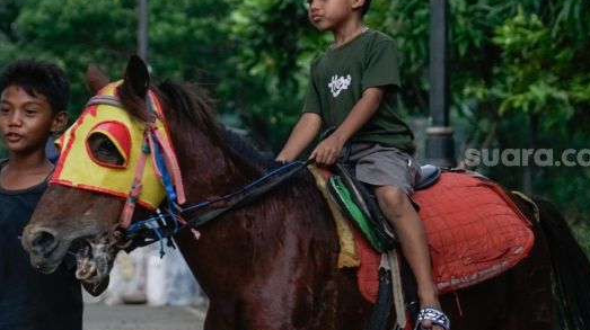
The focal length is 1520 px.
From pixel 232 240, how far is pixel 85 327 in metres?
8.61

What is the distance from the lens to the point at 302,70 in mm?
18527

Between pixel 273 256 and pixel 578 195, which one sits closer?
pixel 273 256

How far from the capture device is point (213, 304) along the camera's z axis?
235 inches

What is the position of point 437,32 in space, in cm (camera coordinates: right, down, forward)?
(111, -104, 1195)

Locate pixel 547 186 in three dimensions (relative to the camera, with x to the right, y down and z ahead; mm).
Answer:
(4330, 367, 26146)

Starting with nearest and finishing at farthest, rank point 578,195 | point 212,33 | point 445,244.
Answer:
point 445,244 < point 578,195 < point 212,33

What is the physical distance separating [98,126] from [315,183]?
1.06 meters

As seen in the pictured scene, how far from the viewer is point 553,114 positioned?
14.8 metres

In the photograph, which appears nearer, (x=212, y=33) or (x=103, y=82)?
(x=103, y=82)

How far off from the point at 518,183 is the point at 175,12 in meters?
11.1

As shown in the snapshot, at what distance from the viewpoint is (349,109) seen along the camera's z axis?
6.49 meters

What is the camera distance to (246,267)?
5981mm

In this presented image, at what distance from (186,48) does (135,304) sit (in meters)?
17.1

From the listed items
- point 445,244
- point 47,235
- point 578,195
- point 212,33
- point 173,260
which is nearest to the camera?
point 47,235

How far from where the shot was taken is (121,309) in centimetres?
1633

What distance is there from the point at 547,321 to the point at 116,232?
2512mm

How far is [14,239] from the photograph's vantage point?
5.96m

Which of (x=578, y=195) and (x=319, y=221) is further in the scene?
(x=578, y=195)

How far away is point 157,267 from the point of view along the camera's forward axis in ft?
54.8

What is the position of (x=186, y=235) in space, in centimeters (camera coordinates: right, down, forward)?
(-43, 28, 598)

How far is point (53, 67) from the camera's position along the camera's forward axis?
6245 mm

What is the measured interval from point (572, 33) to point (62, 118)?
7664mm
